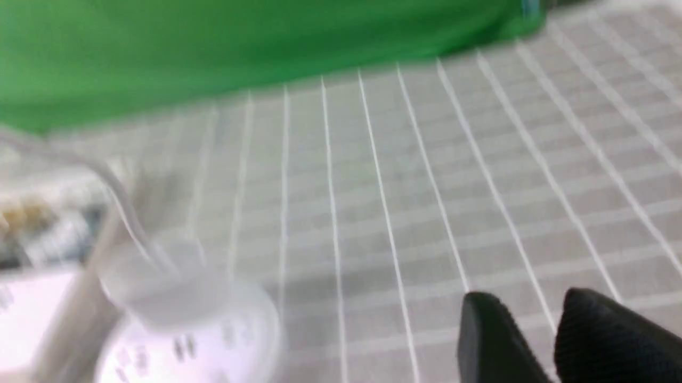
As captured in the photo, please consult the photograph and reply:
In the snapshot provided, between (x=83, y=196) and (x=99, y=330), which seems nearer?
(x=99, y=330)

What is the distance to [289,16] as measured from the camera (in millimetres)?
581

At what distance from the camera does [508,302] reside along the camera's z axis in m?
0.350

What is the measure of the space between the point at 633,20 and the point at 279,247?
1.612ft

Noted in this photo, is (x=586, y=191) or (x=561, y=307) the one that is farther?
(x=586, y=191)

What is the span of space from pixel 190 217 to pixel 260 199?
7.3cm

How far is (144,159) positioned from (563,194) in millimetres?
458

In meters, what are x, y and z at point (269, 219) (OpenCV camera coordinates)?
(-0.077, 0.018, 0.460)

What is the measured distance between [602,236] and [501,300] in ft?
0.318

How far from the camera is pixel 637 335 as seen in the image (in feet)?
0.292

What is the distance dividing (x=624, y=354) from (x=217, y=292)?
309 mm

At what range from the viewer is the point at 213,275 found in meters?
0.349

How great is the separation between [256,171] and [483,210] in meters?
0.242

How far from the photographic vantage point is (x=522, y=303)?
0.347 metres

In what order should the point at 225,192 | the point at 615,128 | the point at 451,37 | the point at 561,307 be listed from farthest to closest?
the point at 451,37, the point at 225,192, the point at 615,128, the point at 561,307

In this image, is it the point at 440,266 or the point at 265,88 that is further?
the point at 265,88

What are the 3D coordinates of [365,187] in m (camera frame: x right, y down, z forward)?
(0.015, -0.012, 0.464)

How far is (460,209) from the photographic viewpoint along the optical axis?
1.379ft

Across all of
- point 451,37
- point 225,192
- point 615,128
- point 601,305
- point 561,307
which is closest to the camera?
point 601,305

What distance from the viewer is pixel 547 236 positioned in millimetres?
382

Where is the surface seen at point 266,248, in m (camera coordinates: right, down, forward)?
(-0.075, 0.043, 0.434)

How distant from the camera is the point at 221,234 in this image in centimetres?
45.8

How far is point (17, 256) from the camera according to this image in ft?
1.426
